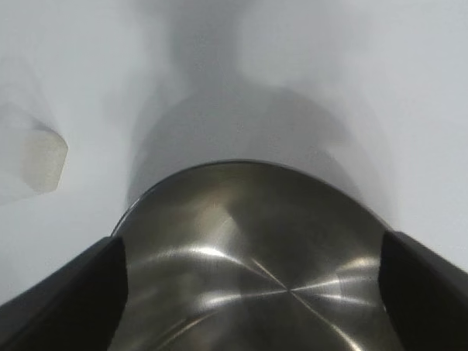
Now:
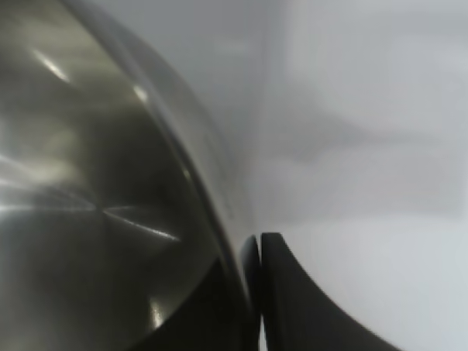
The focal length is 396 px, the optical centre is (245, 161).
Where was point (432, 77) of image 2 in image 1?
[386, 138]
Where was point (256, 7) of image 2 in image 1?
[277, 94]
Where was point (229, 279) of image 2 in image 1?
on the gripper
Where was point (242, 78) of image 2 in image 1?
[268, 137]
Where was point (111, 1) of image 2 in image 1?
[180, 88]
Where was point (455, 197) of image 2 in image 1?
[404, 209]
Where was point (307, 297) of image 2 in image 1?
on the gripper
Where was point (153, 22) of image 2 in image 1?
[208, 102]
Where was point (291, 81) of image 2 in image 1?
[301, 139]
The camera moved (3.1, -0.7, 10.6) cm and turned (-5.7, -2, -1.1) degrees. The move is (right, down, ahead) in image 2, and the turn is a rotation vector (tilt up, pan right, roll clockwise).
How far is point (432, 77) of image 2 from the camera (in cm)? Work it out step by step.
Same point in image 1: (386, 138)
Lens distortion: small
Without the rotation = (386, 138) rotated by (5.7, 2, 1.1) degrees = (404, 100)
Shift in x = 404 - 432 = -28 px
Pixels from centre = 404 - 245 = 159 px
Depth = (focal length · move right - pixels from centre · move ahead) / shift = (396 · 3.1 - 159 · 10.6) / (-28) = (1227.6 - 1685.4) / (-28) = -457.8 / (-28) = 16.4 cm
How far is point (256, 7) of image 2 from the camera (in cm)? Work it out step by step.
Same point in image 1: (277, 94)
Lens distortion: small
Without the rotation = (277, 94) rotated by (5.7, 2, 1.1) degrees = (294, 53)
Shift in y = 53 - 7 = 46 px
Pixels from centre = 53 - 161 = -108 px
Depth = (focal length · move down - pixels from centre · move ahead) / shift = (396 · (-0.7) - (-108) · 10.6) / 46 = (-277.2 - (-1144.8)) / 46 = 867.6 / 46 = 18.9 cm
